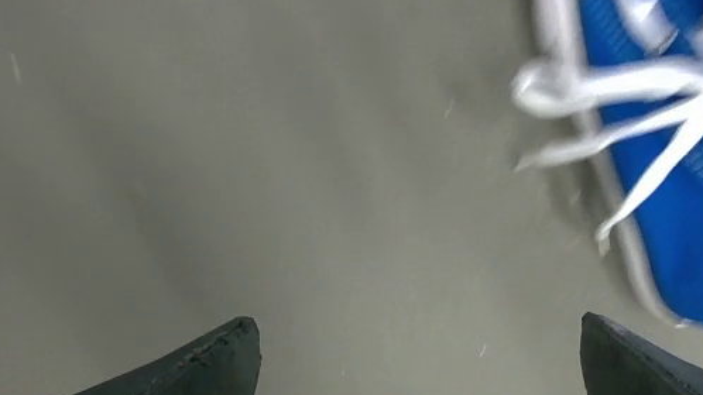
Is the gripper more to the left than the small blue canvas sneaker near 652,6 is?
yes
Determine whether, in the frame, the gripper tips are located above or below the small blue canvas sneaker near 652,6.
The gripper tips appear below the small blue canvas sneaker near 652,6 in the frame.
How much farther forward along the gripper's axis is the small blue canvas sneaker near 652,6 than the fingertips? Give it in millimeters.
158mm from the fingertips.
